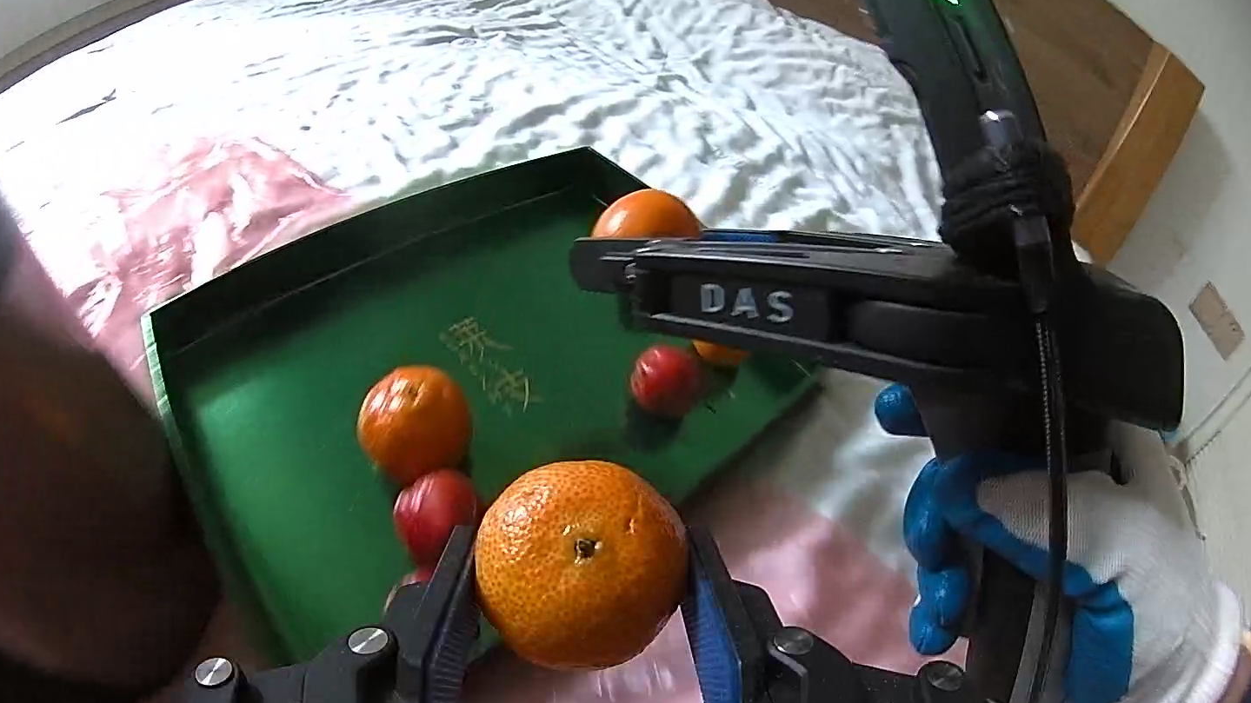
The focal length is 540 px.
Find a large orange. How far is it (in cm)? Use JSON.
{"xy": [581, 554], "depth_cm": 9.3}
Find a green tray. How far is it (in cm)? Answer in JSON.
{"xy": [267, 359], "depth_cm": 23.4}
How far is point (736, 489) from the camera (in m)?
0.224
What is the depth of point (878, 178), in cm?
45.1
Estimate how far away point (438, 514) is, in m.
0.175
